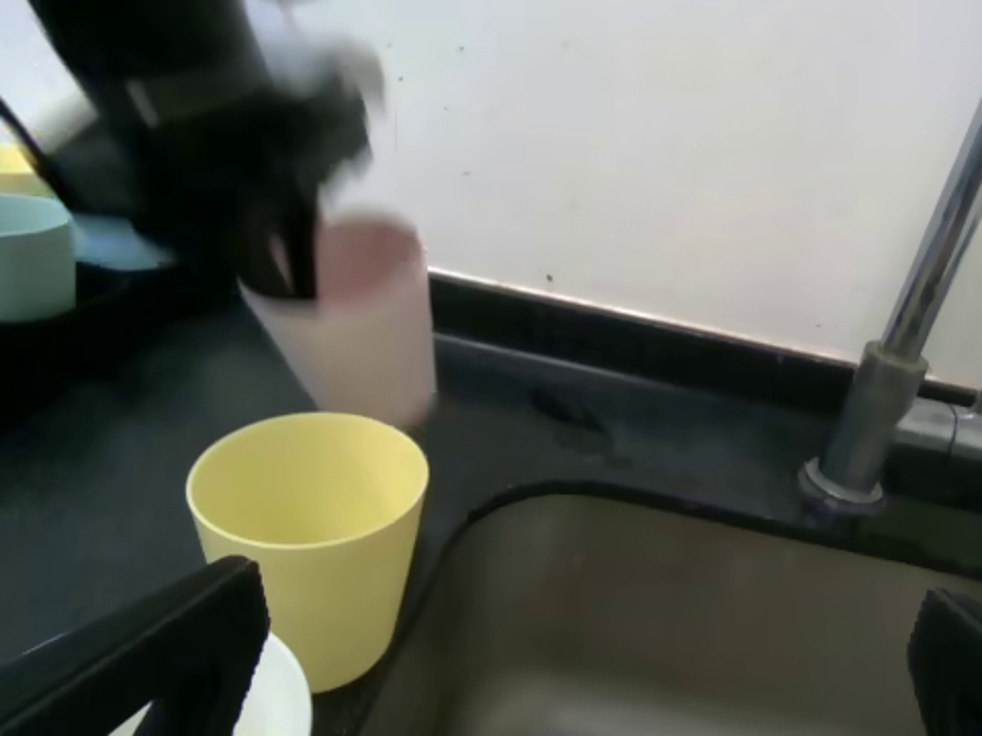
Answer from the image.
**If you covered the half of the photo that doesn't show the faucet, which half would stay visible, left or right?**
right

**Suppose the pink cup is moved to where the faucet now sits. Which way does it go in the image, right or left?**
right

